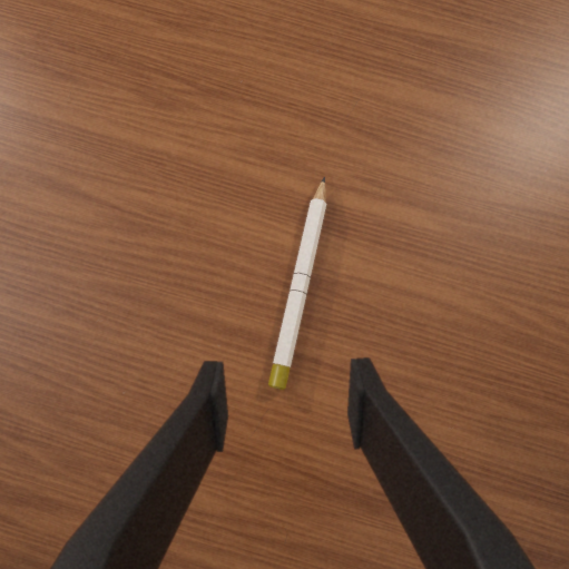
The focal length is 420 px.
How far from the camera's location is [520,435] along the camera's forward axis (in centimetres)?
21.9

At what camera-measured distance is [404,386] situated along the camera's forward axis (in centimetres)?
22.2

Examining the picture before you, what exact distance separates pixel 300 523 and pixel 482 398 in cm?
11.3

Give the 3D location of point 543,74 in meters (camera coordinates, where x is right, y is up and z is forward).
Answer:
(0.165, 0.134, 0.267)

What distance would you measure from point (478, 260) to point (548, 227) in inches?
1.90

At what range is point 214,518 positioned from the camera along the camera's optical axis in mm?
206

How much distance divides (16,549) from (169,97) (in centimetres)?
24.9

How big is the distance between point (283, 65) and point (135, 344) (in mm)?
188

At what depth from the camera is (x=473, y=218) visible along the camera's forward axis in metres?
0.244

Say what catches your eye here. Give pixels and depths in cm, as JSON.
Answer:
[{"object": "pencil", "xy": [298, 291], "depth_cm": 22.3}]

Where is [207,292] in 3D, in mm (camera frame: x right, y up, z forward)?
(-42, -4, 230)

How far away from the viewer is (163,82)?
0.256 m

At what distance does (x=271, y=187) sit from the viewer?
0.244 meters

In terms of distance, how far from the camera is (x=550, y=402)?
0.731ft

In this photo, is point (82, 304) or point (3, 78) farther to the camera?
point (3, 78)

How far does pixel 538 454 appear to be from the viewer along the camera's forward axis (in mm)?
217
